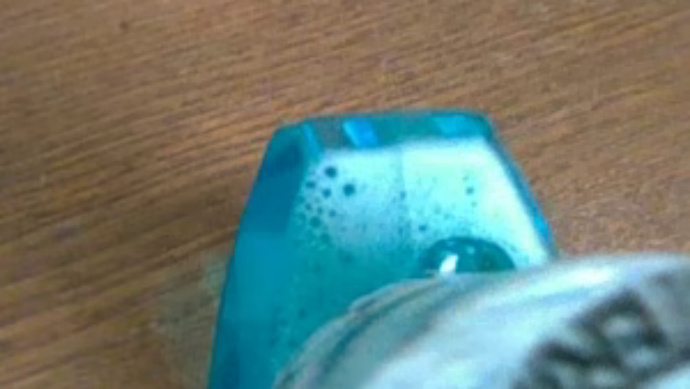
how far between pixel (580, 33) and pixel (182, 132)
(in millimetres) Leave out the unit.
124
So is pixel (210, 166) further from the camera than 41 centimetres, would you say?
no
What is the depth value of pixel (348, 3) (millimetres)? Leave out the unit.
222
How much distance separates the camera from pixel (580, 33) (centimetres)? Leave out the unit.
23.0
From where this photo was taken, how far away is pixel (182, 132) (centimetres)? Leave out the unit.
20.7
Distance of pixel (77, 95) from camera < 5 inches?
no
